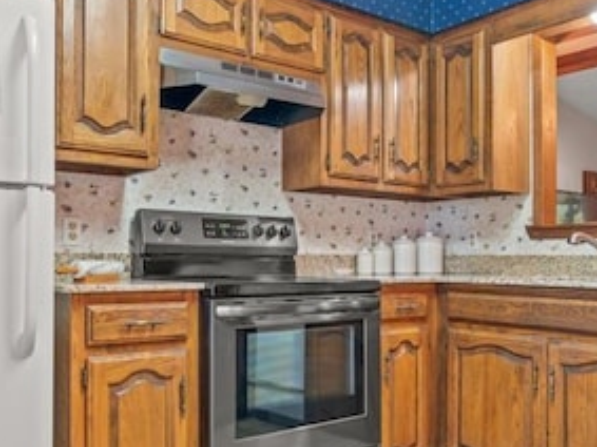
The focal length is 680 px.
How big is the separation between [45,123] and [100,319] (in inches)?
24.6

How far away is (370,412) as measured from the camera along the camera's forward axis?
105 inches

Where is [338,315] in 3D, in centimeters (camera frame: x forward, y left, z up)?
(260, -16, -36)

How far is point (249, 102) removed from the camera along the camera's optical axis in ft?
9.30

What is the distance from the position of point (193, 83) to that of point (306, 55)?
2.13 feet

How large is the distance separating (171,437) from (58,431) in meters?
0.35

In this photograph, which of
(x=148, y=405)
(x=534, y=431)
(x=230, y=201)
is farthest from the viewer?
(x=230, y=201)

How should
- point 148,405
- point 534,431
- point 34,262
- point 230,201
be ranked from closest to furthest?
point 34,262
point 148,405
point 534,431
point 230,201

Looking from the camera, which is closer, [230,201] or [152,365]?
[152,365]

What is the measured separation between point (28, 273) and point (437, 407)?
1.94m

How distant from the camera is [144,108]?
8.26 feet

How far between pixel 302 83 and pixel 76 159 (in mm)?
981

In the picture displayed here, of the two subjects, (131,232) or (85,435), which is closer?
(85,435)

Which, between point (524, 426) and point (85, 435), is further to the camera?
point (524, 426)

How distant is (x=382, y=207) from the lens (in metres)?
3.64

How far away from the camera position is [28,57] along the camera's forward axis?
177cm

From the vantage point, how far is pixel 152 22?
2559mm

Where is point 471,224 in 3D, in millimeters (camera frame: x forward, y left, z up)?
(3600, -931, -9)

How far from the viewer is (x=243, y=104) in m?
2.85

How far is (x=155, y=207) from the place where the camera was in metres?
2.83

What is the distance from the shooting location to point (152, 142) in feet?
8.34

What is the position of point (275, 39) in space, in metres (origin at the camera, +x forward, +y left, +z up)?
(2.90, 0.09, 0.77)

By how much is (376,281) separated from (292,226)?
1.93ft
